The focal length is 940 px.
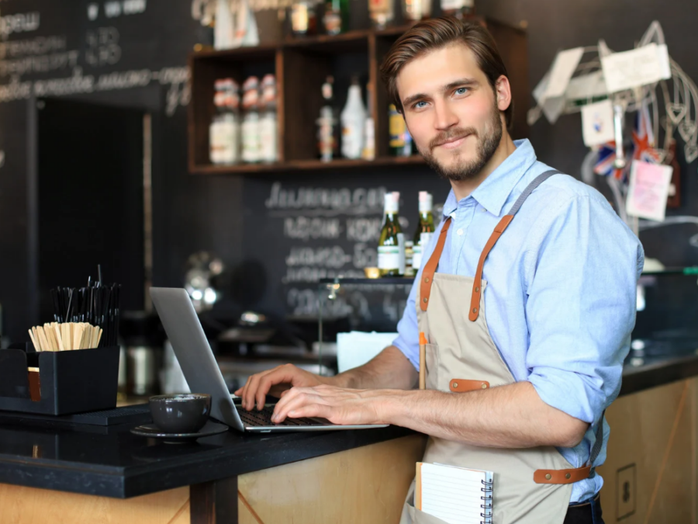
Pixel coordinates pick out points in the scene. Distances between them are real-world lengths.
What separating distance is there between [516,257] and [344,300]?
0.84 metres

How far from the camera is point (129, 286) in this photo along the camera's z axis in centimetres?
420

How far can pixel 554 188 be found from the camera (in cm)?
154

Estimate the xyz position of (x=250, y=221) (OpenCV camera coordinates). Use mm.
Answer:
(-419, -172, 4019)

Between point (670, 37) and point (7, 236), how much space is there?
3.23 metres

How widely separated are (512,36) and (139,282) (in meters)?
2.04

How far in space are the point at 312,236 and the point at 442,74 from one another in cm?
223

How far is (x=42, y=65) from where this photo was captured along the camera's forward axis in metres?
4.61

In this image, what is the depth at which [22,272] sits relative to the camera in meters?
4.62

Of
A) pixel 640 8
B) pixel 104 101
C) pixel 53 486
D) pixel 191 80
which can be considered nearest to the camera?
pixel 53 486

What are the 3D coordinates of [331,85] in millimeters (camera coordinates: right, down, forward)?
(-67, -678, 3623)

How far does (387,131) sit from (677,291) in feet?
3.78

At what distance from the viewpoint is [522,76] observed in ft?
10.5

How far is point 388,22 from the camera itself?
339 centimetres

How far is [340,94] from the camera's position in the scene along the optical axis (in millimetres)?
3703

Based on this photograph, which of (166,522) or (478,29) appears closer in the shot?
(166,522)

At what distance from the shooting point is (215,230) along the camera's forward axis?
411 centimetres

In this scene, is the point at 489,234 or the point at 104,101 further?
the point at 104,101

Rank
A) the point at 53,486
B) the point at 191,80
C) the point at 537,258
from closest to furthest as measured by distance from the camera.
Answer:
the point at 53,486
the point at 537,258
the point at 191,80

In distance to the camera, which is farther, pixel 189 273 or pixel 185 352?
pixel 189 273

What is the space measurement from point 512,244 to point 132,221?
296 cm

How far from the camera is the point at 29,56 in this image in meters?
4.64

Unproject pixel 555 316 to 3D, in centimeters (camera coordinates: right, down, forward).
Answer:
(31, 8, 142)
